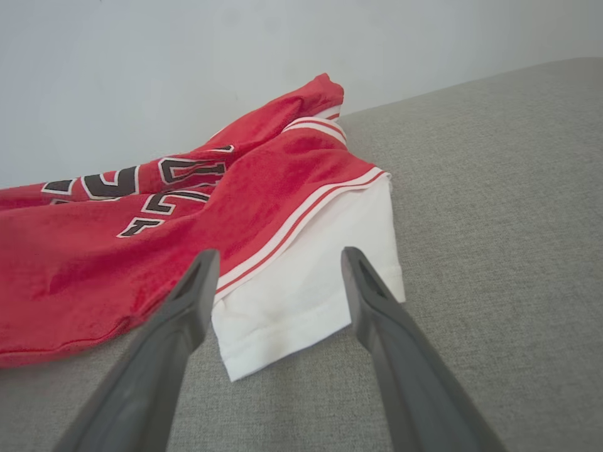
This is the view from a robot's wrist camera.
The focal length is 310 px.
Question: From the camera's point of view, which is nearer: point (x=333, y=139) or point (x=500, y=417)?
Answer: Point (x=500, y=417)

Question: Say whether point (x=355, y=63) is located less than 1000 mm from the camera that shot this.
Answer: Yep

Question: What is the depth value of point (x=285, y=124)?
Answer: Roughly 284 mm

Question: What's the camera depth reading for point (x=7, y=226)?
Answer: Roughly 207 mm

